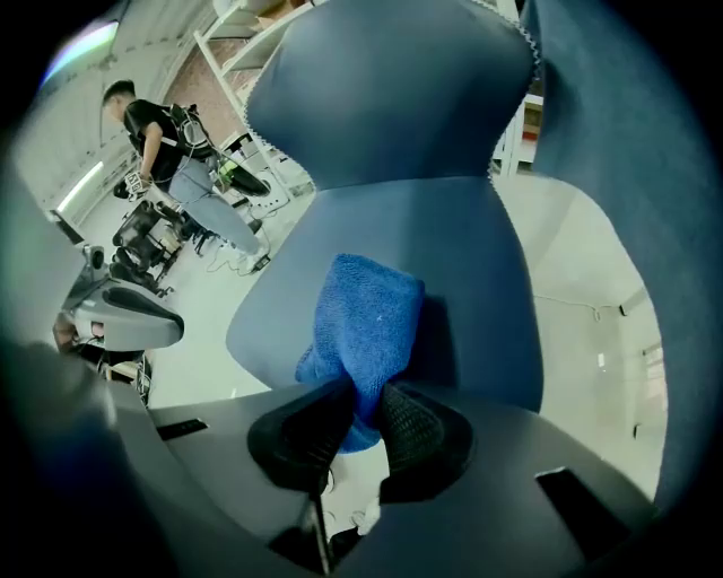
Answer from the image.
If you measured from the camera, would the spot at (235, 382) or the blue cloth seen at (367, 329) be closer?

In the comparison between the spot at (235, 382) and the blue cloth seen at (367, 329), the closer to the camera is the blue cloth seen at (367, 329).

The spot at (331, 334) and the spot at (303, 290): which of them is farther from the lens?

Between the spot at (331, 334) and the spot at (303, 290), the more distant from the lens is the spot at (303, 290).

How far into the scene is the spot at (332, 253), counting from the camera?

The image puts the spot at (332, 253) at a depth of 23.9 cm.

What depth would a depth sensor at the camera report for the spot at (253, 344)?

The estimated depth of the spot at (253, 344) from the camera is 19.3 cm.

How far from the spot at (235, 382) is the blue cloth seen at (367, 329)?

The spot at (235, 382) lies at a distance from the blue cloth seen at (367, 329) of about 95.5 cm.

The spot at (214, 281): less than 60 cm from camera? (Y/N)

N

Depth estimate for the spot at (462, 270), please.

Along the camera's viewing axis, the spot at (462, 270) is 16.3 cm out.

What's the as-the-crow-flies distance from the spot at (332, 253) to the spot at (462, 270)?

As the crow flies, the spot at (332, 253) to the spot at (462, 270) is 16.9 cm.

